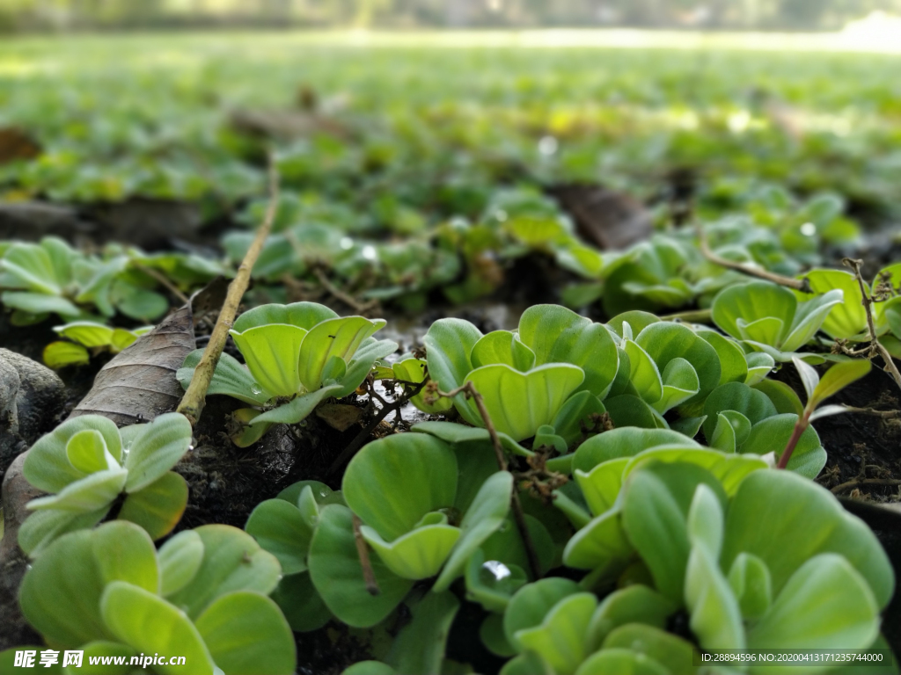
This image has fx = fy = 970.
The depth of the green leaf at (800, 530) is 21 centimetres.
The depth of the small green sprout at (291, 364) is 26 centimetres.
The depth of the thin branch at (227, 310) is 29 centimetres.
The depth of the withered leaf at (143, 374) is 28 centimetres.
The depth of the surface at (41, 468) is 24 centimetres.
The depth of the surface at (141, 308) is 38 centimetres.
